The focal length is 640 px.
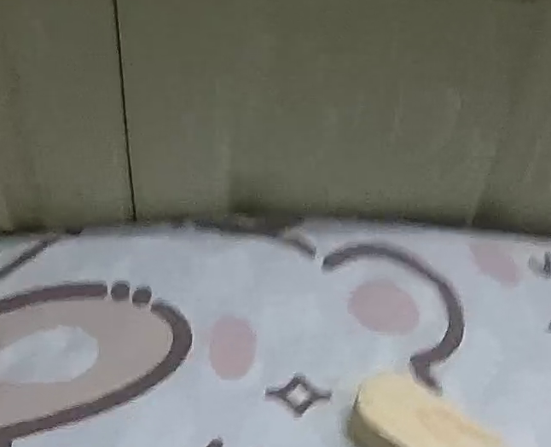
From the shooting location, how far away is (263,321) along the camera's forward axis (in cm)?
39.2

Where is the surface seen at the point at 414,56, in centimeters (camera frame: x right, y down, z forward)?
(8.9, -10.9, 39.1)

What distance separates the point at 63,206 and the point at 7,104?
9.2 centimetres

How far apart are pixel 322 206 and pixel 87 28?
8.18 inches

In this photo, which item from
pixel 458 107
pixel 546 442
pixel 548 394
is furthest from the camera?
pixel 458 107

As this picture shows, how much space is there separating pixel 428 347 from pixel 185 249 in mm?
175

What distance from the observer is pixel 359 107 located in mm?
414

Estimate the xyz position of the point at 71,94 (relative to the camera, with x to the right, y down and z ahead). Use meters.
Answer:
(-0.126, -0.086, 0.387)

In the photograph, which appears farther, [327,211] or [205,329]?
[327,211]

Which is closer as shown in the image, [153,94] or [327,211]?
[153,94]

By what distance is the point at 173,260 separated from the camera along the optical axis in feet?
1.389

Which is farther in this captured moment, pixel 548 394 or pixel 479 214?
pixel 479 214

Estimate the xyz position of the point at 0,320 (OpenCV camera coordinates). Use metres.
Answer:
(-0.176, 0.058, 0.378)

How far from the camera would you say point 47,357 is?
0.359m

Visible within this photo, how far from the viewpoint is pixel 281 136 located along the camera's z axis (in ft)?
1.397

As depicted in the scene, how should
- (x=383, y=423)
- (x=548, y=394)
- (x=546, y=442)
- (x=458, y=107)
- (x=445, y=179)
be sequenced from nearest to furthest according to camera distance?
(x=383, y=423)
(x=546, y=442)
(x=548, y=394)
(x=458, y=107)
(x=445, y=179)

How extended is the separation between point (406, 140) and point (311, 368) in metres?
0.173

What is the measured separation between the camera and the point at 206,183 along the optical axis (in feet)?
1.461

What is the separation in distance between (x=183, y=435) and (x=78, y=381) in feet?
0.238

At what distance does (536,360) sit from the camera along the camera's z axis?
0.391 m

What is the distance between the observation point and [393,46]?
386 mm

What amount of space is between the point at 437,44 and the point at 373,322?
0.601ft

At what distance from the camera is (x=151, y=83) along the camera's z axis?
0.389 metres
